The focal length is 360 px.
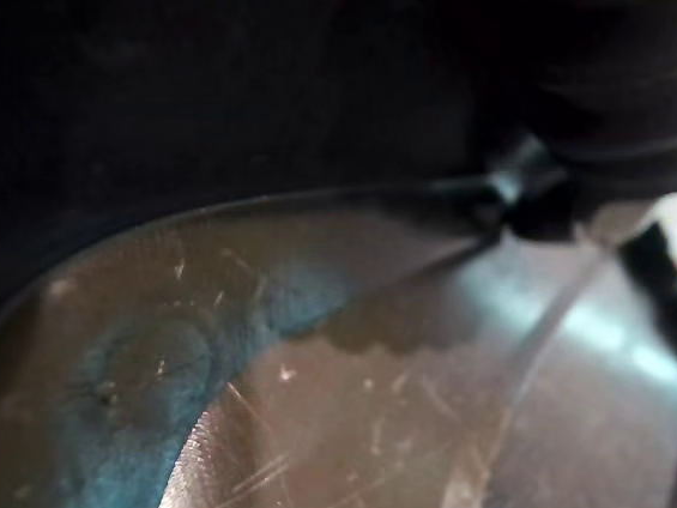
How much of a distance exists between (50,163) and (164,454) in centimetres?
5.2

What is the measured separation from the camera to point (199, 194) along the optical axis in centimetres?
7.6

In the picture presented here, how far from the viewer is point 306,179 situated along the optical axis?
8.7 cm

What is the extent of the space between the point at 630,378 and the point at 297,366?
8.7 centimetres

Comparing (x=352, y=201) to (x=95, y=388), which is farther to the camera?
(x=352, y=201)

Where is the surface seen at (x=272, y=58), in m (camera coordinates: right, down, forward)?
(-0.012, -0.035, 0.069)

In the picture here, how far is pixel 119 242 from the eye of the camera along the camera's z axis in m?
0.072

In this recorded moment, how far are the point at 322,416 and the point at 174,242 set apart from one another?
0.147ft

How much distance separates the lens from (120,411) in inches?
2.44

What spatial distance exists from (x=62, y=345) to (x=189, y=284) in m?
0.022

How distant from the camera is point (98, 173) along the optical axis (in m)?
0.069

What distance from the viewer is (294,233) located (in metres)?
0.082

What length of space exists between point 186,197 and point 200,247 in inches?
0.42

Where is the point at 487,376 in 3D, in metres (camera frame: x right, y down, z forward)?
(0.035, 0.029, 0.081)

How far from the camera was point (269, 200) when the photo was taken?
0.270 feet

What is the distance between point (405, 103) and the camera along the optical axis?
81mm

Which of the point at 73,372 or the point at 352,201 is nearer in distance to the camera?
the point at 73,372

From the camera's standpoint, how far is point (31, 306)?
64 millimetres

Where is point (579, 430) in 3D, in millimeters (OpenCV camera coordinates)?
(58, 42, 81)

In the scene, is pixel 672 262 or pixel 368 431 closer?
pixel 368 431

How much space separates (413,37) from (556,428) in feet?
0.297
